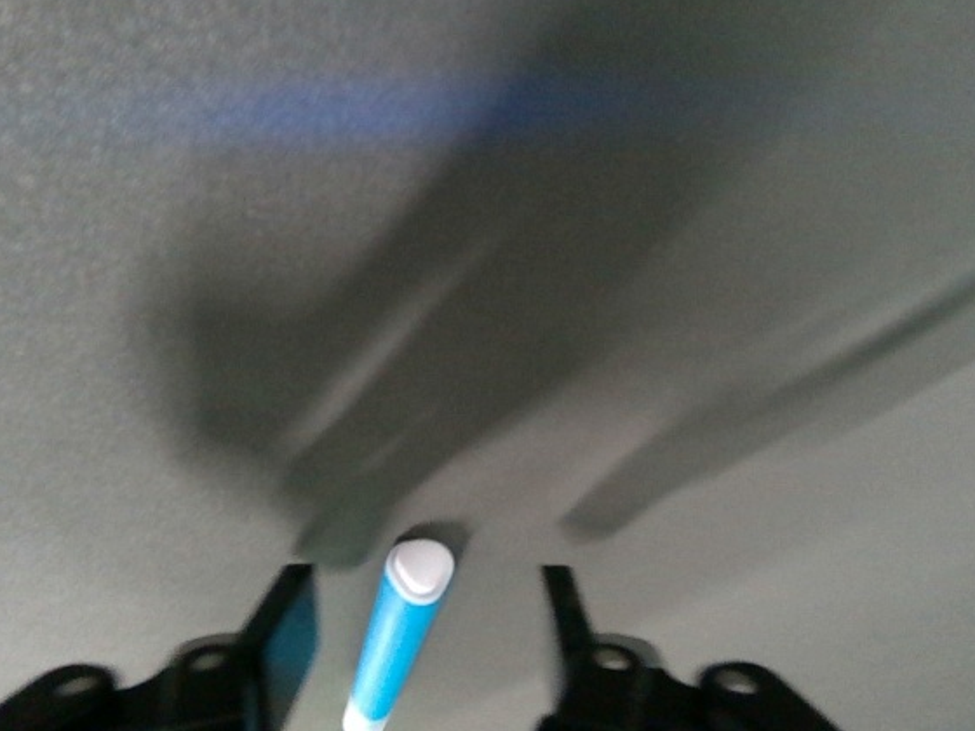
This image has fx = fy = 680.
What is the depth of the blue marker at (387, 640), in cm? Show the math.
Real size ≈ 1.3 cm
Endpoints: (368, 632), (416, 653)
Apparent size = sqrt((416 - 368)^2 + (653 - 632)^2) = 52 px
Depth = focal length * real size / apparent size = 680 * 1.3 / 52 = 17.0 cm
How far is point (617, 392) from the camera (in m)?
0.12
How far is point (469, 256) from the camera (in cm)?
9.3
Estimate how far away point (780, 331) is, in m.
0.11
